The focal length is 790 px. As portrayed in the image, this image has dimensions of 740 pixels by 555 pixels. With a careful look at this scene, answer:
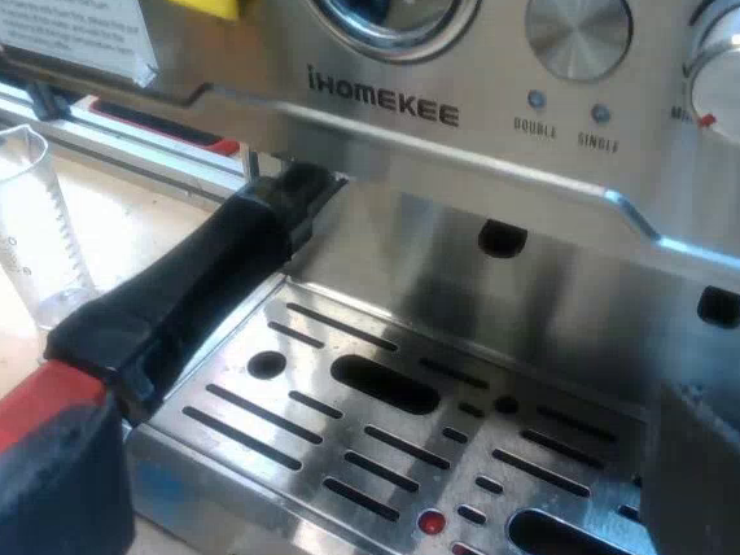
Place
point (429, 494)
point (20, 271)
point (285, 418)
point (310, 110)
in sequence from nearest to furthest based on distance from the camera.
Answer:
point (310, 110) < point (429, 494) < point (285, 418) < point (20, 271)

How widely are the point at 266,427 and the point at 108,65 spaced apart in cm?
18.1

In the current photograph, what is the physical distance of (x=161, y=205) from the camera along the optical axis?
23.13 inches

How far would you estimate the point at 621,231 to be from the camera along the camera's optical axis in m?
0.164

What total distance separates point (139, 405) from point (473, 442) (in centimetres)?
17.4

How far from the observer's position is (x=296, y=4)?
17.5 centimetres

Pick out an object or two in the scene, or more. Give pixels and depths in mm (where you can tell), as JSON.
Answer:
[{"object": "espresso machine", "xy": [384, 114], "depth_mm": 180}, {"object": "drip tray", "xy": [384, 445], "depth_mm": 340}, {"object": "clear measuring glass", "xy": [21, 224]}]

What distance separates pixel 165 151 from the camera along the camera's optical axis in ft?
1.968

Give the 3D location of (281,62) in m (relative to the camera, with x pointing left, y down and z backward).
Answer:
(0.021, -0.050, -0.188)

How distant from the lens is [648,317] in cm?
31.4

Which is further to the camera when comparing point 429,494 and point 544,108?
point 429,494

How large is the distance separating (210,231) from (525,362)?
184 mm

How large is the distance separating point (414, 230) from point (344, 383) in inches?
3.10

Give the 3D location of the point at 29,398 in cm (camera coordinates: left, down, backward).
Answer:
(8.1, 2.9, -19.1)

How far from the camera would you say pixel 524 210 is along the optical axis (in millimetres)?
175

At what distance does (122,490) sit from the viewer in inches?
3.80

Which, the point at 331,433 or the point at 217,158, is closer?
the point at 331,433

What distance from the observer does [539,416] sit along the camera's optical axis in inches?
13.60
